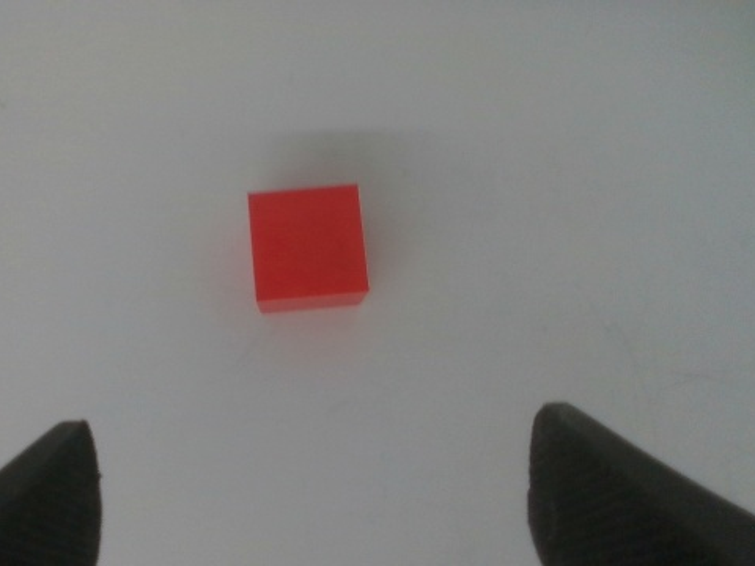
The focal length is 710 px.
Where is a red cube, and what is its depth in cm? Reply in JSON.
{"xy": [309, 258], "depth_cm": 30.6}
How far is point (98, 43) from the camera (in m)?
0.388
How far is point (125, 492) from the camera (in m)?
0.336
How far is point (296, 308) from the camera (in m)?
0.343
